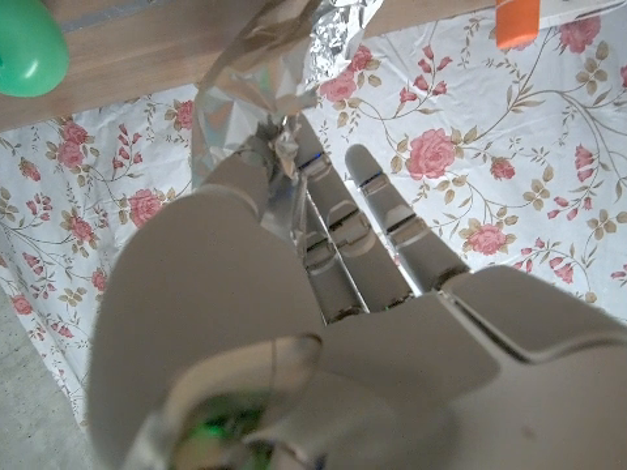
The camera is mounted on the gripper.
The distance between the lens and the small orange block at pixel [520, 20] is 0.22m.
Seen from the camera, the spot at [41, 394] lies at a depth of 0.85m.
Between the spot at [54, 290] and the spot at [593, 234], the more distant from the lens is the spot at [54, 290].
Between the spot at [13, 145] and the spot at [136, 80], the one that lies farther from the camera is the spot at [13, 145].
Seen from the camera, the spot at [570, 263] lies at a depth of 0.54m.
